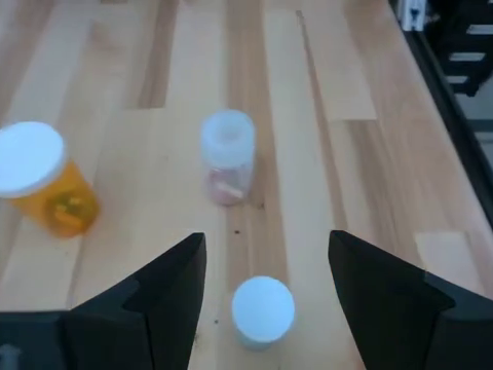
fingertip plane to the white-capped amber bottle seen at (58, 200) (mm) = 74
the white-capped amber bottle seen at (58, 200) left or right of hand = left
